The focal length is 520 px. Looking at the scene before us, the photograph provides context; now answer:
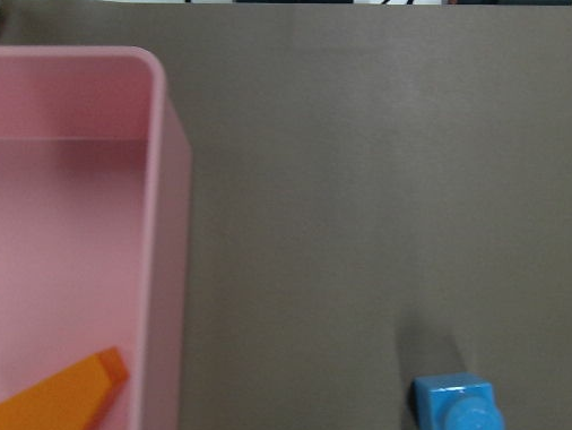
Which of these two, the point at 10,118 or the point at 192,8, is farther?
the point at 192,8

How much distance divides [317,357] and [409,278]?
0.069 m

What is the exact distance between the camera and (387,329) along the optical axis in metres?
0.295

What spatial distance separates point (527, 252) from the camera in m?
0.299

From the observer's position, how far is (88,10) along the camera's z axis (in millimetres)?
328

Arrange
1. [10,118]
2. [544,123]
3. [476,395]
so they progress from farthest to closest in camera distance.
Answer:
[544,123] > [10,118] > [476,395]

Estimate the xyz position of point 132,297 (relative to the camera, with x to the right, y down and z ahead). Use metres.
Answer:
(-0.086, 0.046, 0.301)

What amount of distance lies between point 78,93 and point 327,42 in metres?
0.150

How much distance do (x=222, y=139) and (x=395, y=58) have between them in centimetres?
11.7

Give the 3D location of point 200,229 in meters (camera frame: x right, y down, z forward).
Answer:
(-0.049, 0.008, 0.306)

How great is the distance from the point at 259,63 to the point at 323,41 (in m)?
0.042

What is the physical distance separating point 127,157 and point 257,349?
135 millimetres

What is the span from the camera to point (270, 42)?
12.68 inches

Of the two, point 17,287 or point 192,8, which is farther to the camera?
point 192,8

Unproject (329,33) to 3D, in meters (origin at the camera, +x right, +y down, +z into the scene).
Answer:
(0.027, -0.113, 0.322)

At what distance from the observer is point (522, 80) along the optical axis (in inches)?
12.35

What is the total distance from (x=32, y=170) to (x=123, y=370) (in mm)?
129

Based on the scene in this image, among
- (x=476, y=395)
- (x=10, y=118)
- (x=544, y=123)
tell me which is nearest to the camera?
(x=476, y=395)

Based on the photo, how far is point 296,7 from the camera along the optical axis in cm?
32.5

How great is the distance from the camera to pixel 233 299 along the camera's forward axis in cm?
30.0

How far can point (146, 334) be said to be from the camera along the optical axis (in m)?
0.199

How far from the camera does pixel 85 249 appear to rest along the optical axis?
306mm
